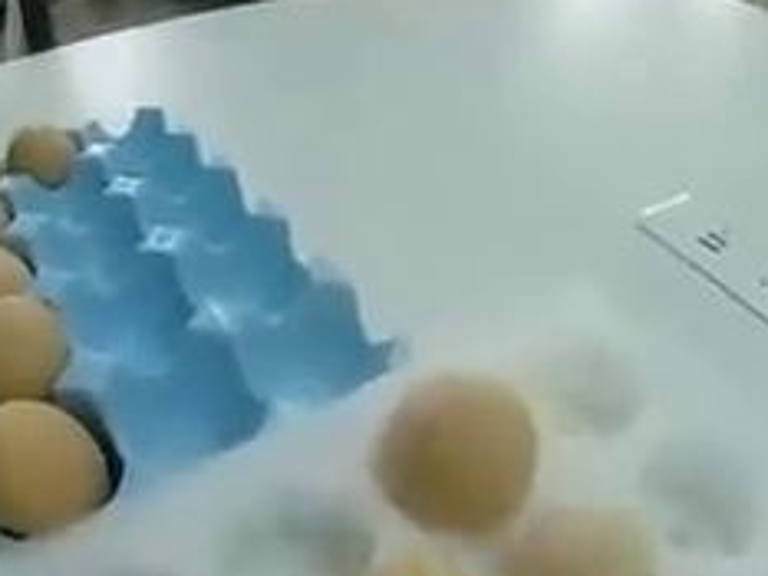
<question>If the right half of the photo were blacked out, could you still see the part of the blue egg tray located at (206, 334)? Answer in JSON.</question>
<answer>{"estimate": "yes"}</answer>
<question>If you ran np.flipud on the photo, which side would the blue egg tray located at (206, 334) appear on, left or right? Answer in JSON.</question>
<answer>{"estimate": "left"}</answer>
